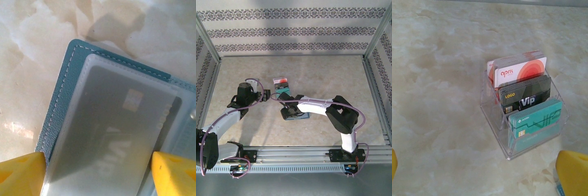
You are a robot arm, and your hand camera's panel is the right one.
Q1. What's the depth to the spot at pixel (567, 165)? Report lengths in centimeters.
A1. Roughly 8.8 centimeters

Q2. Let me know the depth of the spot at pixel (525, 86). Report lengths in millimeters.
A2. Roughly 228 millimeters

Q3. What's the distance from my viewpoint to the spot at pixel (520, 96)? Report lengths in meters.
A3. Roughly 0.228 meters

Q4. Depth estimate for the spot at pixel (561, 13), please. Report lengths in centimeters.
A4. Roughly 49.6 centimeters

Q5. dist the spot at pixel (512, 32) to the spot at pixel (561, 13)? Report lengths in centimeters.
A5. Roughly 21.4 centimeters

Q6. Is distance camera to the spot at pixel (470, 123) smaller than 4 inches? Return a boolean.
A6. False

